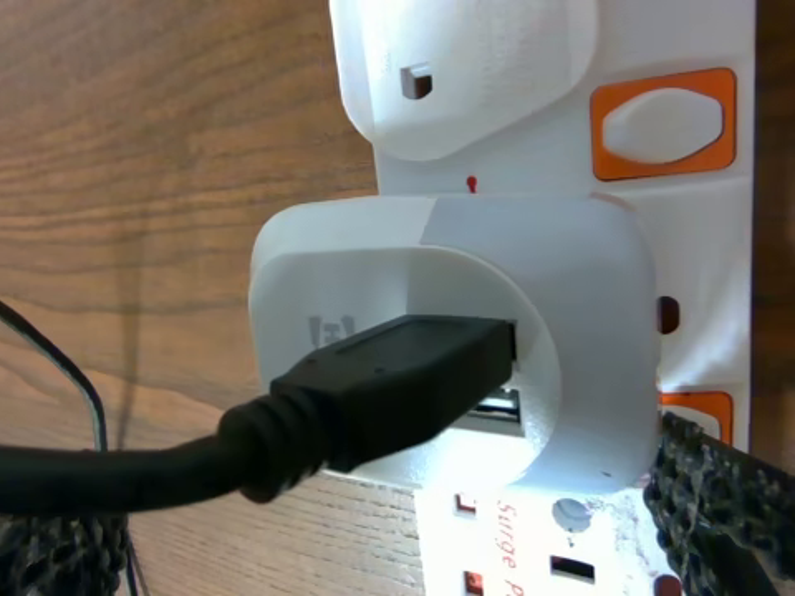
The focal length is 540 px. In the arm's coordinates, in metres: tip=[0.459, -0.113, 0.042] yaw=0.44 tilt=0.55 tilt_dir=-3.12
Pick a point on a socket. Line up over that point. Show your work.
Socket: at (703, 232)
Spot straight below the gripper: (467, 391)
Offset right in the image ≈ 0.047 m
Offset up in the image ≈ 0.046 m
Image right, in the arm's axes = (cos(yaw), sin(yaw)) = (cos(0.44), sin(0.44)) = (0.905, 0.426)
Image up, in the arm's axes = (-sin(yaw), cos(yaw)) = (-0.426, 0.905)
Move = offset right × image right + offset up × image up = 0.047 × (0.905, 0.426) + 0.046 × (-0.426, 0.905) = (0.023, 0.062) m
New position = tip + move = (0.459, -0.113) + (0.023, 0.062) = (0.482, -0.051) m
Distance to move = √(0.023² + 0.062²) = 0.066 m
Lined up to begin with (within 0.02 m)? 0.066 ≥ 0.02, so no
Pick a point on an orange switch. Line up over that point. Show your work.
Orange switch: at (664, 123)
Spot straight below the gripper: (467, 391)
Offset right in the image ≈ 0.040 m
Offset up in the image ≈ 0.063 m
Image right, in the arm's axes = (cos(yaw), sin(yaw)) = (cos(0.44), sin(0.44)) = (0.905, 0.426)
Image up, in the arm's axes = (-sin(yaw), cos(yaw)) = (-0.426, 0.905)
Move = offset right × image right + offset up × image up = 0.040 × (0.905, 0.426) + 0.063 × (-0.426, 0.905) = (0.009, 0.074) m
New position = tip + move = (0.459, -0.113) + (0.009, 0.074) = (0.468, -0.039) m
Distance to move = √(0.009² + 0.074²) = 0.075 m
Lined up to begin with (within 0.02 m)? 0.075 ≥ 0.02, so no
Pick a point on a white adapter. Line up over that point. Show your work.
White adapter: at (568, 283)
Spot straight below the gripper: (467, 391)
Offset right in the image ≈ 0.032 m
Offset up in the image ≈ 0.041 m
Image right, in the arm's axes = (cos(yaw), sin(yaw)) = (cos(0.44), sin(0.44)) = (0.905, 0.426)
Image up, in the arm's axes = (-sin(yaw), cos(yaw)) = (-0.426, 0.905)
Move = offset right × image right + offset up × image up = 0.032 × (0.905, 0.426) + 0.041 × (-0.426, 0.905) = (0.011, 0.051) m
New position = tip + move = (0.459, -0.113) + (0.011, 0.051) = (0.470, -0.062) m
Distance to move = √(0.011² + 0.051²) = 0.052 m
Lined up to begin with (within 0.02 m)? 0.052 ≥ 0.02, so no
